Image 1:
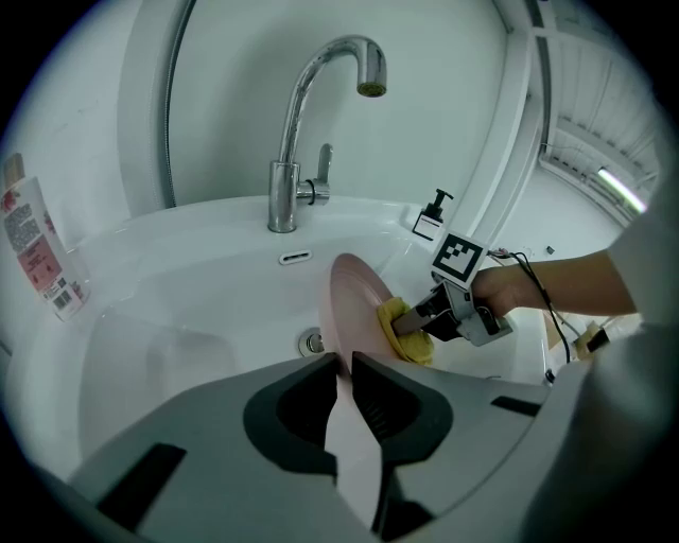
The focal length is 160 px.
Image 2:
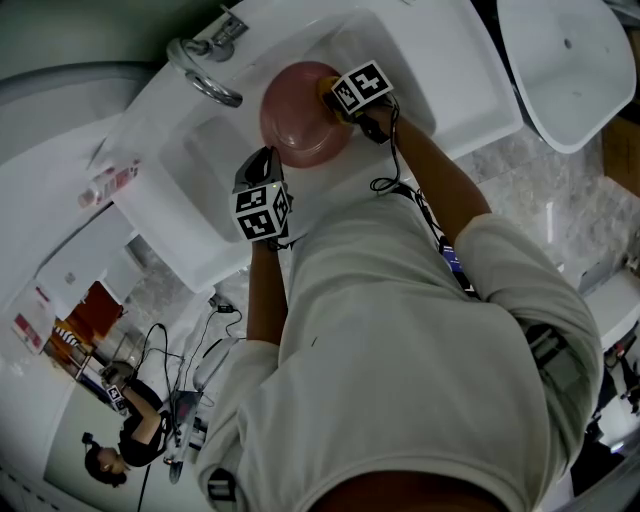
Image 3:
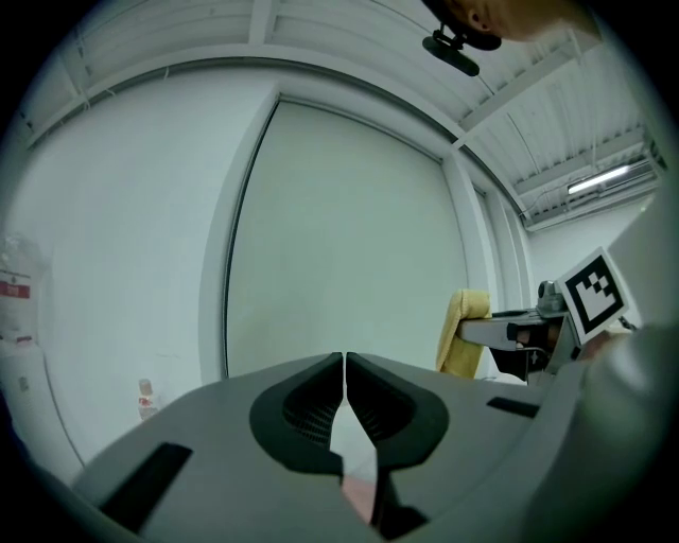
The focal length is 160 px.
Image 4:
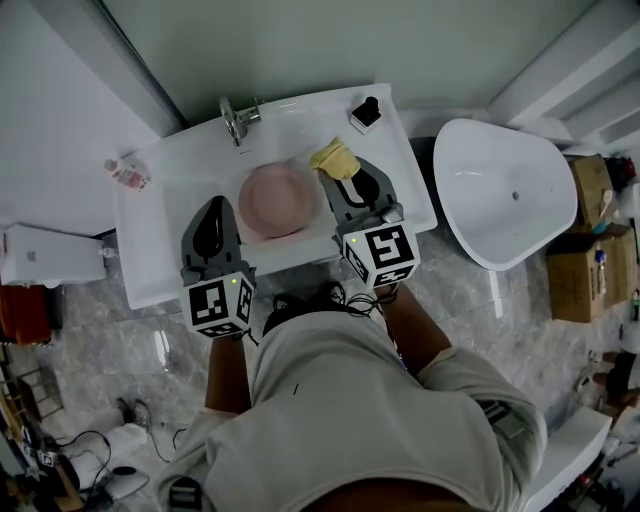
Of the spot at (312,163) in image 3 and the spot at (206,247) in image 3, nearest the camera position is the spot at (206,247) in image 3.
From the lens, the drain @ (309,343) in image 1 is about 26.4 centimeters away.
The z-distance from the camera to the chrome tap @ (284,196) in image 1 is 21.2 centimeters.
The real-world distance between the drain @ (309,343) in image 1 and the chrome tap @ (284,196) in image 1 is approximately 24.1 centimeters.
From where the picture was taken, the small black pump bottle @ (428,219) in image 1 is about 39.5 centimeters away.
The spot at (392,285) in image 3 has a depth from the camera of 80.4 centimeters.
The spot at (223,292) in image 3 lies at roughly 51.4 centimeters from the camera.
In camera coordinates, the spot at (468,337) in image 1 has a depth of 18.2 centimeters.
